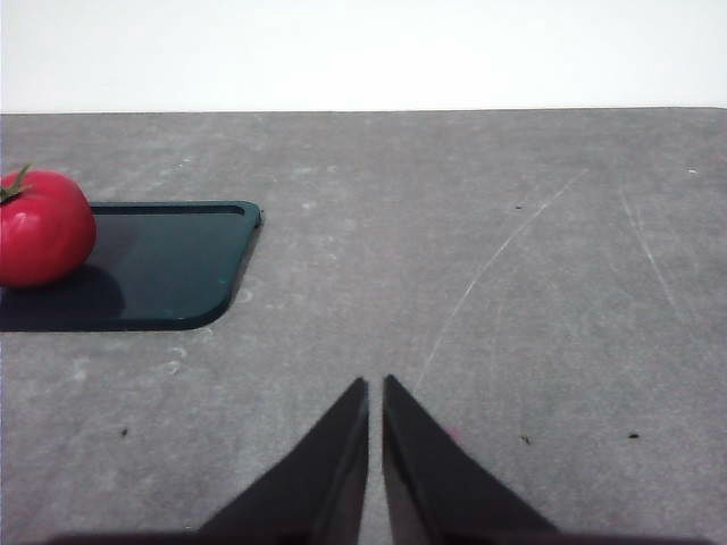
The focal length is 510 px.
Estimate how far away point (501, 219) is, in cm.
43.2
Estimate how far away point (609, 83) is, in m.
0.670
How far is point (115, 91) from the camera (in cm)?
67.1
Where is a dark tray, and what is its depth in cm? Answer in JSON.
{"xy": [163, 267], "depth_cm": 36.7}
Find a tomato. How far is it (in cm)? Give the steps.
Position in the image: (47, 218)
Edges: (48, 170), (48, 282)
Size in pixels = 282 - 170 = 112 px
Physical size ≈ 7.5 cm
Depth = focal length * physical size / size in pixels = 510 * 7.5 / 112 = 34.2 cm
